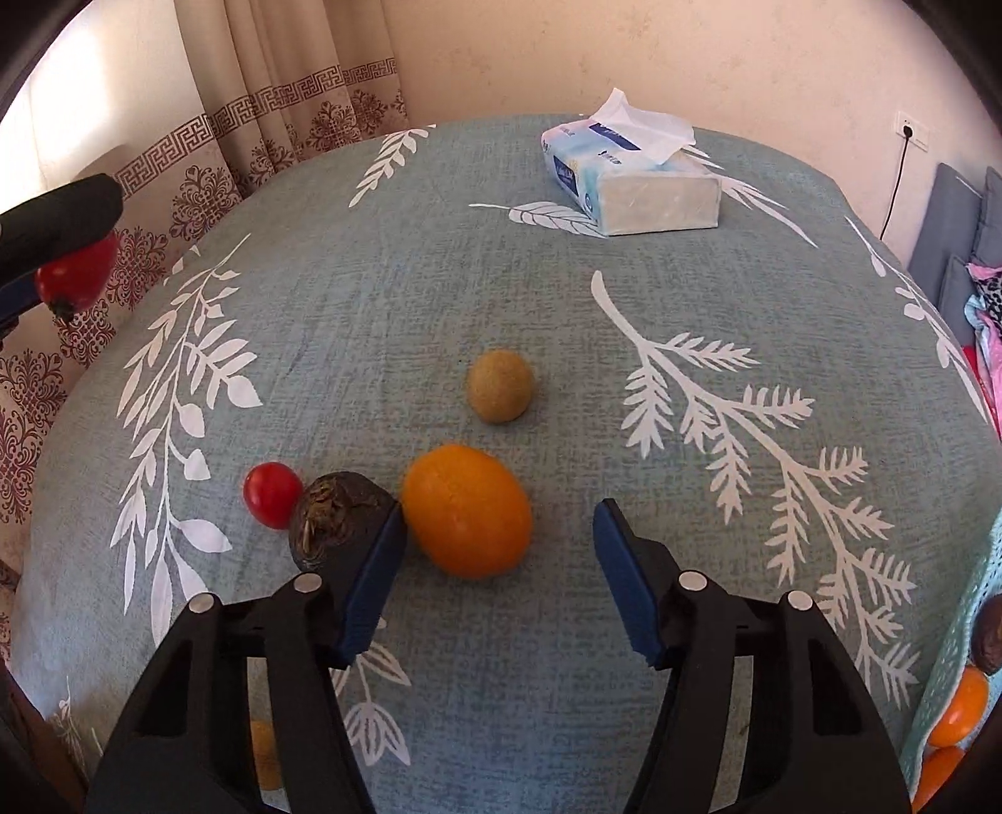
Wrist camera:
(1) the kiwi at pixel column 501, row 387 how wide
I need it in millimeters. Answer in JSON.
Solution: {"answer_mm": 26}
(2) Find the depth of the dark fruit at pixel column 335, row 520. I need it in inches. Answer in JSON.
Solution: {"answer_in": 4.4}
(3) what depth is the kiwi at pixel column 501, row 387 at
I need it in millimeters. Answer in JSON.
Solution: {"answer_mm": 138}
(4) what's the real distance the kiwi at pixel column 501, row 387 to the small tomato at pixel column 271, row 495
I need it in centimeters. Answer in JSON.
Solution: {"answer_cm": 9.5}
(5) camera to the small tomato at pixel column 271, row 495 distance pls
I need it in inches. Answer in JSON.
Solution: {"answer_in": 4.8}
